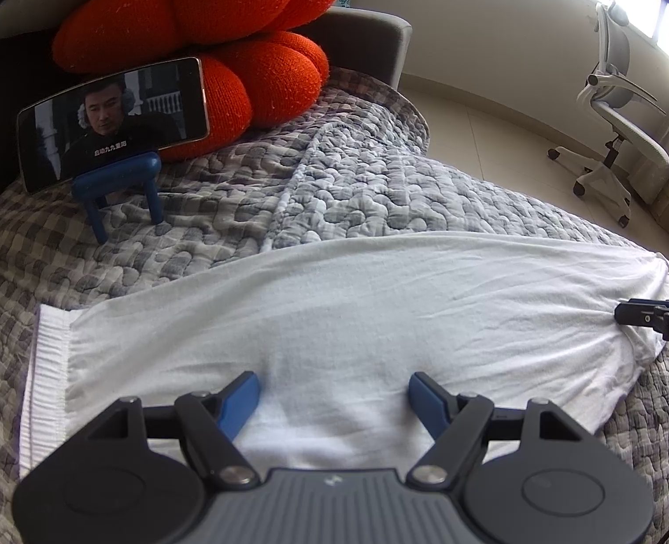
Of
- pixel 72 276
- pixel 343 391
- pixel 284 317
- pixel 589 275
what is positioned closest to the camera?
pixel 343 391

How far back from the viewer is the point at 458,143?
1312 mm

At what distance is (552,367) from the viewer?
0.170 m

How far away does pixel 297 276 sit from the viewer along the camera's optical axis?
0.638 ft

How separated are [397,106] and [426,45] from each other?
5.070ft

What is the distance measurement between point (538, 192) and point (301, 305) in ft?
4.439

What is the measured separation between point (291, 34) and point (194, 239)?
33.6 cm

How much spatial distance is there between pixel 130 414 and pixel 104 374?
3.92 inches

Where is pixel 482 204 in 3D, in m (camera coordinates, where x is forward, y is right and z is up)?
(0.284, 0.138, 0.066)

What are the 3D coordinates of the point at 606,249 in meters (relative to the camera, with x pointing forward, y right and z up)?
(0.274, 0.303, 0.033)

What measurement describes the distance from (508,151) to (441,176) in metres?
1.406

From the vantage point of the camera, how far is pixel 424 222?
0.784 ft

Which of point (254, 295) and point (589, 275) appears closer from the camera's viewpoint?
point (254, 295)

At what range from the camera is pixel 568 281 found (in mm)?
224

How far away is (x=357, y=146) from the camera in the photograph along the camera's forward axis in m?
0.349

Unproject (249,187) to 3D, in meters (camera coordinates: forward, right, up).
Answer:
(0.280, -0.074, 0.076)

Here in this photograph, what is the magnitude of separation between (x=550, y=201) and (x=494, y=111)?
0.904 meters

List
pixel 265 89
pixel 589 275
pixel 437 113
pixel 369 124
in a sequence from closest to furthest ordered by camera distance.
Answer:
pixel 589 275, pixel 265 89, pixel 369 124, pixel 437 113

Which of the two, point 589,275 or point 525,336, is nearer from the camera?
point 525,336

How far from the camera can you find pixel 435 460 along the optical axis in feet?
0.203

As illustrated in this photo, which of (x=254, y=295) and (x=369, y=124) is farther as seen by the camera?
(x=369, y=124)

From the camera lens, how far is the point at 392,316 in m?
0.181

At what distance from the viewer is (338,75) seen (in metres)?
0.477
